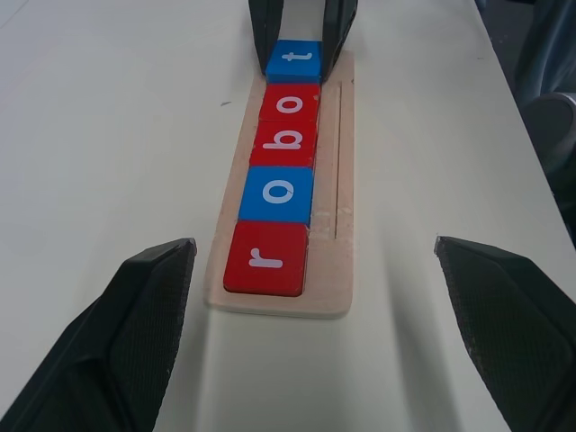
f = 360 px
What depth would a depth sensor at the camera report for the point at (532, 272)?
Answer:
71 mm
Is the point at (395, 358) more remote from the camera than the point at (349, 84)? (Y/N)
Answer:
N
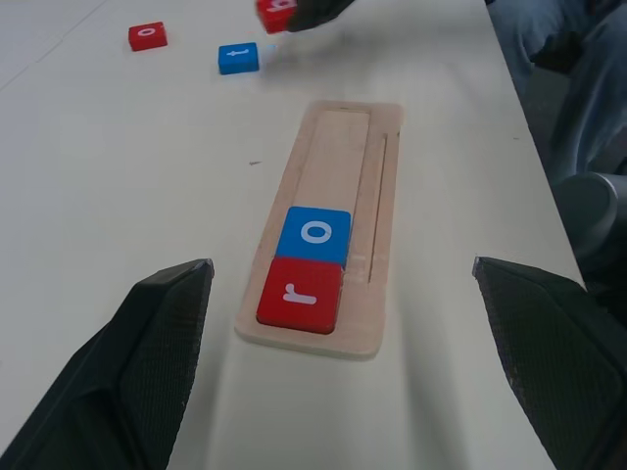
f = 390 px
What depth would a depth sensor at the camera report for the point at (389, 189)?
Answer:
220 mm
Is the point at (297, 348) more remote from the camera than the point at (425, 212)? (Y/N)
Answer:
N
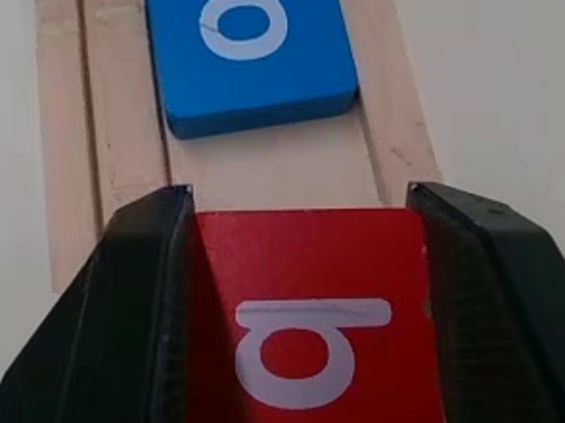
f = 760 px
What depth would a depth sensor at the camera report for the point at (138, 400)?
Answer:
61 mm
